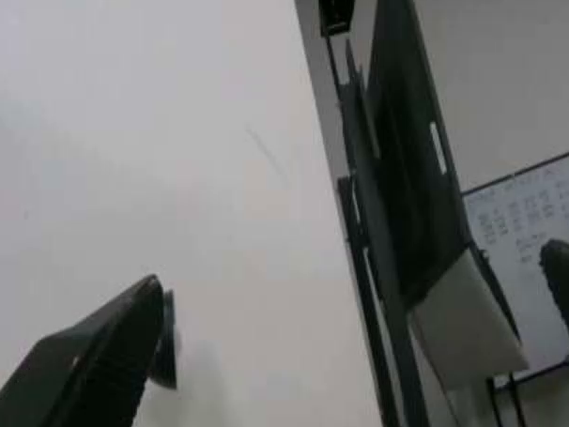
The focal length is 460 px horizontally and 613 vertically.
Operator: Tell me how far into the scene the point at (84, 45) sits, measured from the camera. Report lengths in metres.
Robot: 1.077 m, roughly.
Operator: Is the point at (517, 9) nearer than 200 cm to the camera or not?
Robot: no
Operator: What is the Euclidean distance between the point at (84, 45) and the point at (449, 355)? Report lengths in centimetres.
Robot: ~168.9 cm
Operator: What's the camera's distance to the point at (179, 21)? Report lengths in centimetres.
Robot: The point at (179, 21) sits about 105.9 cm away.
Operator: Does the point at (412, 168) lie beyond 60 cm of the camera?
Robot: yes
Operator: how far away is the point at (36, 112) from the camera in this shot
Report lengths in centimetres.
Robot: Its depth is about 105.9 cm.
